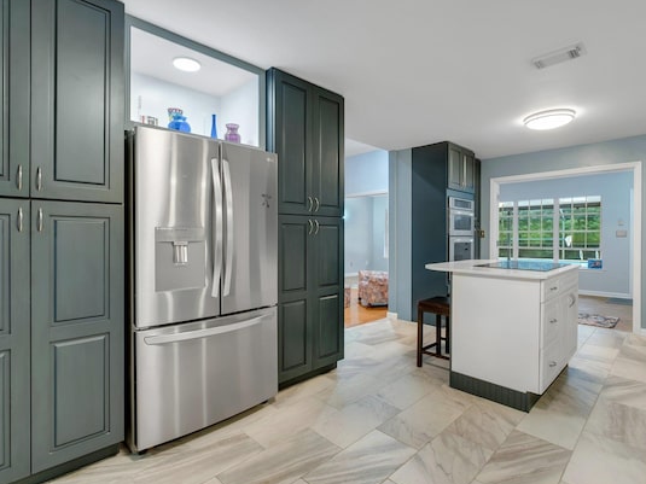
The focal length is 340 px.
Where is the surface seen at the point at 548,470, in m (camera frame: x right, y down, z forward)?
(1.16, 1.17, 1.71)

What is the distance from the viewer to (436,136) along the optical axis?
14.3 ft

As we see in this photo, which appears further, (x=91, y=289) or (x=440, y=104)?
(x=440, y=104)

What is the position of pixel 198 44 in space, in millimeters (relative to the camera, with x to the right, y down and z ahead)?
(-816, -1301, 2274)

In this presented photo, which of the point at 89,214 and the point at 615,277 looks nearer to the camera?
the point at 89,214

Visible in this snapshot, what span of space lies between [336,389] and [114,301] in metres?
1.71

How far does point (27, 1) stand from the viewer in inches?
62.0

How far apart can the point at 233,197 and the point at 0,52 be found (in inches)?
47.1

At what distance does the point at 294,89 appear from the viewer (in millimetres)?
2703

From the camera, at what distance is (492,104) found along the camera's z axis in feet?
10.7

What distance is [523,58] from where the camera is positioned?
7.95 feet

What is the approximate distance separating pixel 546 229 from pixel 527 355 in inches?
256

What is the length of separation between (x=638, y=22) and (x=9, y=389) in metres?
3.79

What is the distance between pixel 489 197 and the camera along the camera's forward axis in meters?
5.36

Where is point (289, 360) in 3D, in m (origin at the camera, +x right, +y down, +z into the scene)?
(-0.26, 0.92, 2.64)

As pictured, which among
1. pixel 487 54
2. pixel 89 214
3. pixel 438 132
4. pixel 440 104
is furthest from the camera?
pixel 438 132

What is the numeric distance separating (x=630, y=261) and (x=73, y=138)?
341 inches

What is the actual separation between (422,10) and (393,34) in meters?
0.26

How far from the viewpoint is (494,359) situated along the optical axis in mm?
2448

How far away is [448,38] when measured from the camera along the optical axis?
218 centimetres

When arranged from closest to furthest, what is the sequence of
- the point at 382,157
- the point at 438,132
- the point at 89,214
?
the point at 89,214
the point at 438,132
the point at 382,157

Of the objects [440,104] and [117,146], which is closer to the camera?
[117,146]

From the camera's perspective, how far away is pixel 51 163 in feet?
5.39
